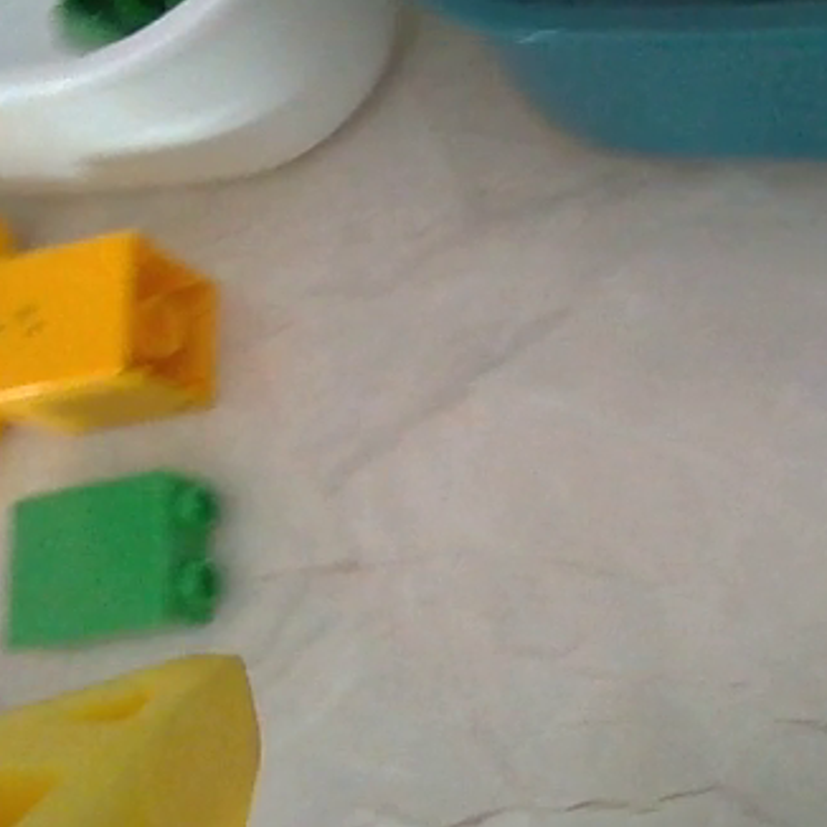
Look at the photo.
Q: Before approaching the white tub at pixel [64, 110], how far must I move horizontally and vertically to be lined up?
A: 97 millimetres to the left, then 26 millimetres up
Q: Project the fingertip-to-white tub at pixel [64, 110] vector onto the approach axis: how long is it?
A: approximately 120 millimetres
